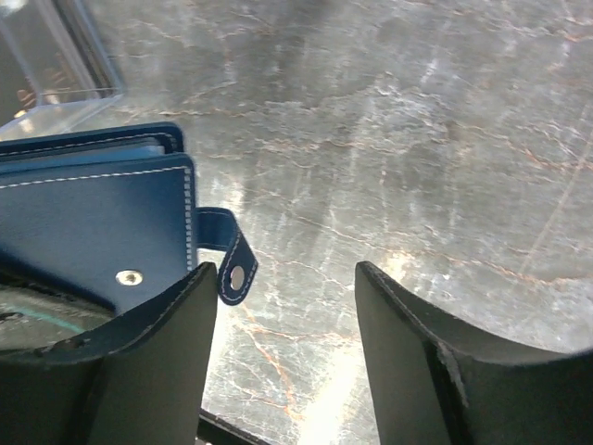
Query: Could you work out the distance between pixel (468, 21) and pixel (445, 401)?
a. 7.0 in
b. 13.3 in
c. 3.7 in
d. 25.2 in
Result: a.
Query: So how far away from us is pixel (46, 340) in this picture?
a. 5.8 in
b. 9.1 in
Result: a.
Query: What's the distance to pixel (226, 60) from the camera position?
a. 13.2 in
b. 8.7 in
Result: b.
Query: Which is nearest the camera out of pixel (40, 26) and pixel (445, 401)?
a. pixel (445, 401)
b. pixel (40, 26)
Result: a.
Query: In this image, which is closer: pixel (468, 312) or pixel (87, 362)?
a. pixel (87, 362)
b. pixel (468, 312)
Result: a.
Query: Quick check: how far is pixel (468, 312) from pixel (46, 340)?
a. 8.3 in
b. 13.8 in
Result: a.
Query: I need to know if pixel (468, 21) is closer than 3.7 in to the camera.
a. No
b. Yes
Result: a.
